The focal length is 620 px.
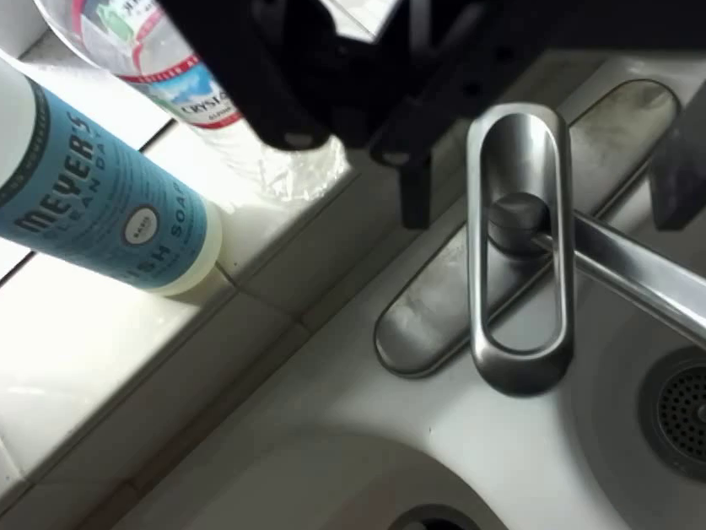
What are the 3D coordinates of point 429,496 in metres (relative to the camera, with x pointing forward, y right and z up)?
(0.332, 0.042, -0.126)

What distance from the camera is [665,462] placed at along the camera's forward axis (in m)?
0.306

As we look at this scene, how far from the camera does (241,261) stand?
0.299 metres

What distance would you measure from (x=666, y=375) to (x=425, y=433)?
5.28 inches

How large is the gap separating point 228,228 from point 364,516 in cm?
17.1

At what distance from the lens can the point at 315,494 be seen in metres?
0.344

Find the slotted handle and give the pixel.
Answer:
(521, 374)

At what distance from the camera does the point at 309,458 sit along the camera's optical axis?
346mm

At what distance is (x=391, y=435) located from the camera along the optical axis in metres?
0.334

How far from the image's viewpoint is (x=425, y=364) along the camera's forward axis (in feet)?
1.082

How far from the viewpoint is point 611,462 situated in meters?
0.304

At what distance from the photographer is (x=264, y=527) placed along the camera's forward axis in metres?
0.349

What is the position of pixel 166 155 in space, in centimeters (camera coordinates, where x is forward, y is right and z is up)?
(33.7, -9.6, 5.7)
